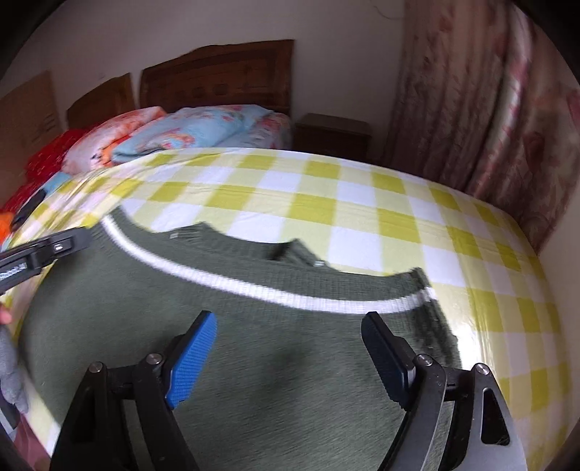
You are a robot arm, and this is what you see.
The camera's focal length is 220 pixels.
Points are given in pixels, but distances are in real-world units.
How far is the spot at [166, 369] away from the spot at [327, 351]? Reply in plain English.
Straight-line distance, the spot at [166, 369] to the spot at [327, 351]: 11.3 centimetres.
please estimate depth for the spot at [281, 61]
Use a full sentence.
The spot at [281, 61] is at a depth of 109.7 centimetres.
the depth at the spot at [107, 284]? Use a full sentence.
The distance between the lens and the spot at [107, 284] is 17.3 centimetres.
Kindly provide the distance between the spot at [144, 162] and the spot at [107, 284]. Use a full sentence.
Measured point to point, the spot at [144, 162] and the spot at [107, 284] are 33.4 centimetres apart.
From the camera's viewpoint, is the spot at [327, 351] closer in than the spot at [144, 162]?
yep
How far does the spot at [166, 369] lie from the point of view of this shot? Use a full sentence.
Measured from the camera, the spot at [166, 369] is 6.5 centimetres away.
